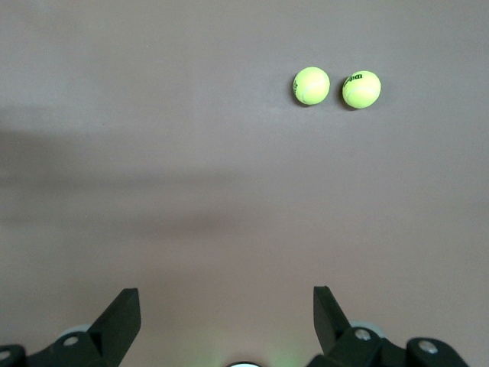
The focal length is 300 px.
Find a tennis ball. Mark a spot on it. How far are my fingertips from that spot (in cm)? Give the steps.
Where the fingertips would meet: at (226, 292), depth ≈ 16.4 cm
Tennis ball: at (311, 82), depth ≈ 53.0 cm
Ahead = object depth - fingertip depth = 53.0 - 16.4 = 36.6 cm
Right of the fingertips ≈ 12.8 cm
Down from the fingertips ≈ -24.4 cm
Straight-line distance = √(ahead² + right² + down²) = √(36.6² + 12.8² + (-24.4)²) = 45.8 cm
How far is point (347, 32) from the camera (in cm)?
57.1
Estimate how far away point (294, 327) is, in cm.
68.8
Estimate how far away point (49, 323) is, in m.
0.696
